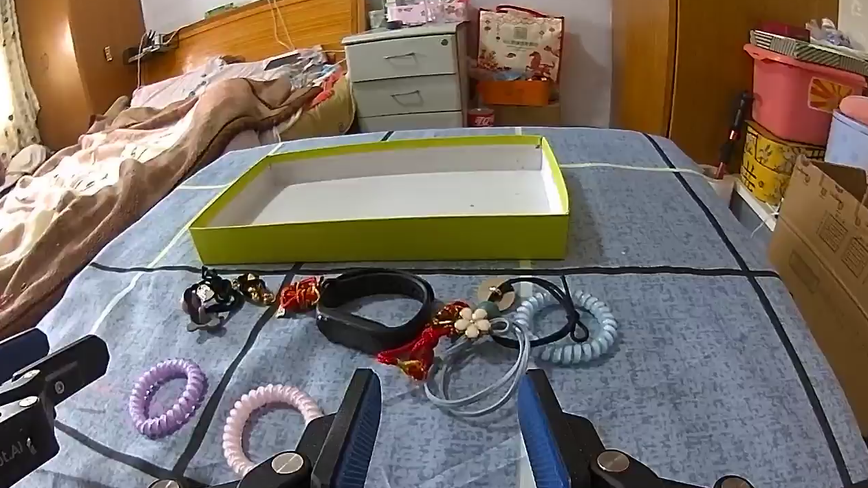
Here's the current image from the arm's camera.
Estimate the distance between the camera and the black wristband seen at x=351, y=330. About 212 mm.
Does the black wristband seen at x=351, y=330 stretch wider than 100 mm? No.
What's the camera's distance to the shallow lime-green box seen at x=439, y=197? About 347 mm.
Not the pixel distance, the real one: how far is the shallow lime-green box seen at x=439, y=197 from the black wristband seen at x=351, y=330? About 170 mm.
